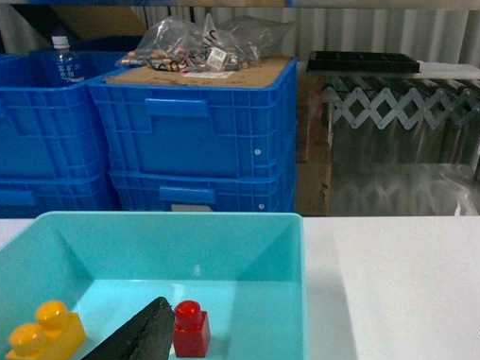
To get my fingers lined up with the red block, which way and how far do I move sideways in m?
0.111 m left

In the wrist camera image, does the gripper need to move up or down to point straight at the red block?
Down

The red block: how far in front of the fingers, along the direction the hand points in m?
0.188 m

